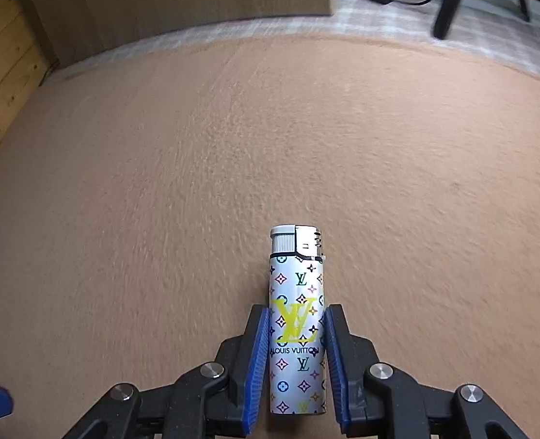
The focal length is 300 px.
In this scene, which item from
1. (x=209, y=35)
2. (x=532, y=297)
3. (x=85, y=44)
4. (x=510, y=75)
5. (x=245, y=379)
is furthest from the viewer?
(x=85, y=44)

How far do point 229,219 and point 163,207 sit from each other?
0.053 metres

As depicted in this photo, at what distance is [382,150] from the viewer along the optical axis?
0.553 feet

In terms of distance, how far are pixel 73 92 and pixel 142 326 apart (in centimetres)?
39.6

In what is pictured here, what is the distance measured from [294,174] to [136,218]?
11.3cm

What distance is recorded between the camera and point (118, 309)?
0.169m

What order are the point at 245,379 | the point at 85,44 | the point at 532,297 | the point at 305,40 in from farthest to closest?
1. the point at 85,44
2. the point at 305,40
3. the point at 532,297
4. the point at 245,379

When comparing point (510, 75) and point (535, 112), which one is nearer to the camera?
point (535, 112)

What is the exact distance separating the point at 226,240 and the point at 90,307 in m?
0.113

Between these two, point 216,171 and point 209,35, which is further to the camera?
point 209,35

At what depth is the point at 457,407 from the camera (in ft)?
0.189

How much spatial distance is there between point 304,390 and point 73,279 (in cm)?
18.9

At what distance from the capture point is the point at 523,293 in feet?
0.360

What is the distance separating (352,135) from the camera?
7.05 inches

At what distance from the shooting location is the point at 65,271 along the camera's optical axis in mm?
199

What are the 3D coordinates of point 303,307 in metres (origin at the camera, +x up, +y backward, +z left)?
(-0.035, -0.117, -0.013)

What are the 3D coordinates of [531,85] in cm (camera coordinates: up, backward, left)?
(12.1, -16.3, -21.8)

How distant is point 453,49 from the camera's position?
199 mm

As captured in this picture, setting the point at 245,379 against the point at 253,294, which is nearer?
the point at 245,379

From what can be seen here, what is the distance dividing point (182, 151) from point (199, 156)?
0.68 inches

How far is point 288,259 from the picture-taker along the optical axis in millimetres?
125

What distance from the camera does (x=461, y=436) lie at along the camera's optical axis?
0.164ft

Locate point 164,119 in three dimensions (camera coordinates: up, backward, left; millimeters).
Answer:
(87, -239, 92)
